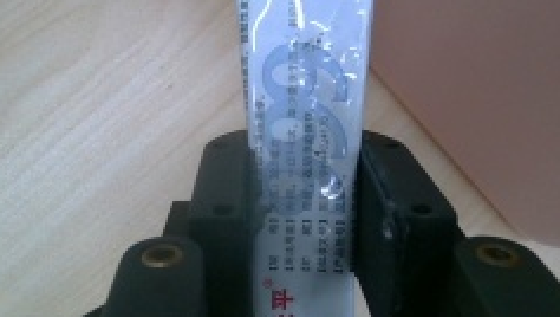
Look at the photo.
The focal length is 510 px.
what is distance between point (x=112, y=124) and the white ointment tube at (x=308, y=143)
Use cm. approx. 11.8 centimeters
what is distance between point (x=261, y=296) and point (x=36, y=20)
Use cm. approx. 14.5 centimeters
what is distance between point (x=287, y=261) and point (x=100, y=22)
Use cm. approx. 13.6 centimeters
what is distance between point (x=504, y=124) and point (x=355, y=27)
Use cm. approx. 10.6 centimeters
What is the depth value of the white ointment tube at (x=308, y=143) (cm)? approx. 9.3 centimeters
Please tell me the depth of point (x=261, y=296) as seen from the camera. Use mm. approx. 100 millimeters
